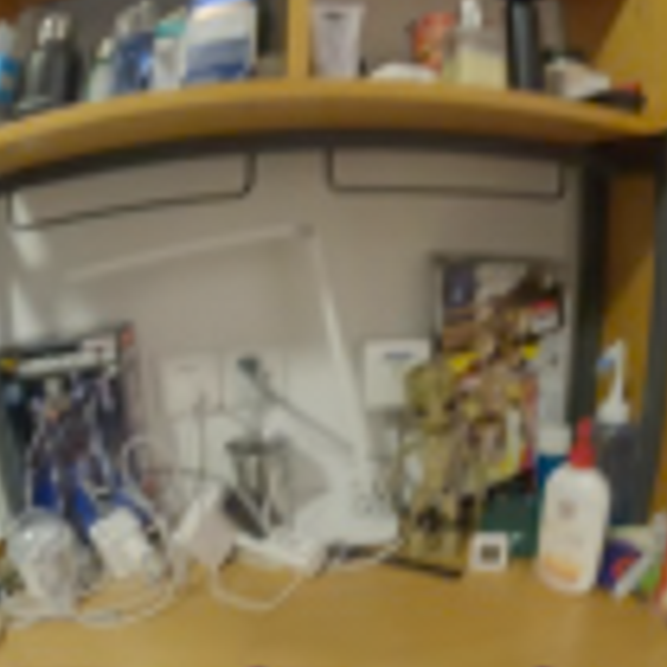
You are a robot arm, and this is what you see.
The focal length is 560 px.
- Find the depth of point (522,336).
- The camera is 742 mm from point (522,336).
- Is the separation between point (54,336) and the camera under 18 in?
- No.
